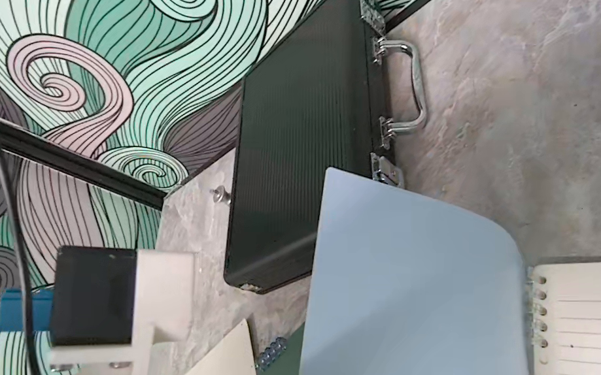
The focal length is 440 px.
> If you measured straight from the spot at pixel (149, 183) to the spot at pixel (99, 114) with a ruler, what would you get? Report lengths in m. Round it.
roughly 0.18 m
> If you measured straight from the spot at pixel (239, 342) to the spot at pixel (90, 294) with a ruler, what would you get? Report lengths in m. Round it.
roughly 0.39 m
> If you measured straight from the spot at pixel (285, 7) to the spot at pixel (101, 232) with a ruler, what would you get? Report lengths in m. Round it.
roughly 0.51 m
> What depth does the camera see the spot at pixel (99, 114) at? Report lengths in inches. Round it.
roughly 28 in
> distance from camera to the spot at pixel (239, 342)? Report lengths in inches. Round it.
roughly 20 in
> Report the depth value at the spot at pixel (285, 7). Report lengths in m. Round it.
roughly 0.55 m
